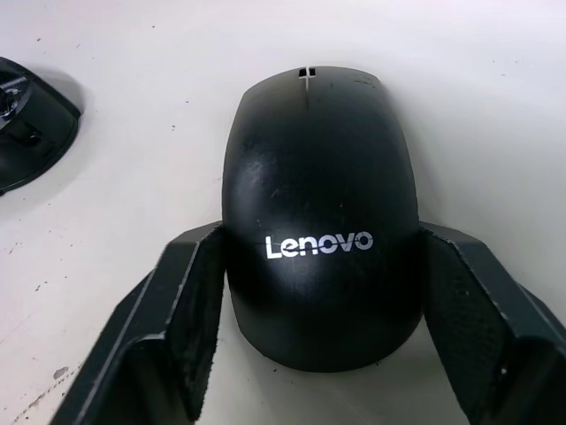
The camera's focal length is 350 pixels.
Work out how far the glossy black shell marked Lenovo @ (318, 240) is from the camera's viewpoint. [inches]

about 3.3 in

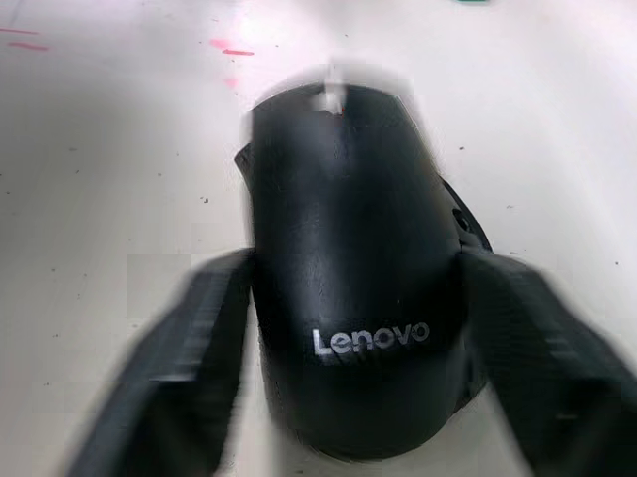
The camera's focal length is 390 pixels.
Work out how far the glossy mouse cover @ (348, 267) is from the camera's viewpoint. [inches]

about 3.4 in

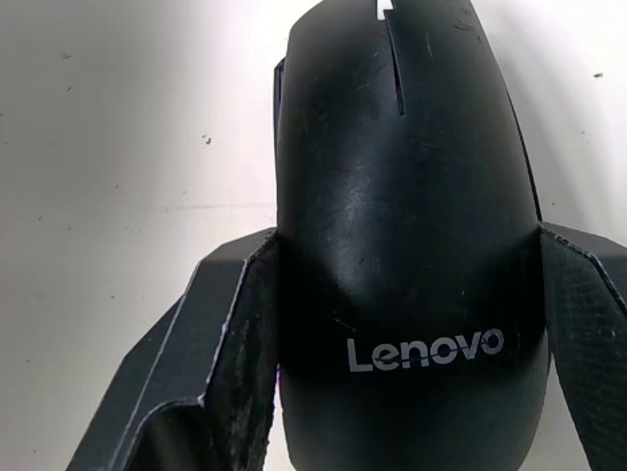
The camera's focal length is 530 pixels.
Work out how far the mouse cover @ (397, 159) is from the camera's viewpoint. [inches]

about 3.5 in

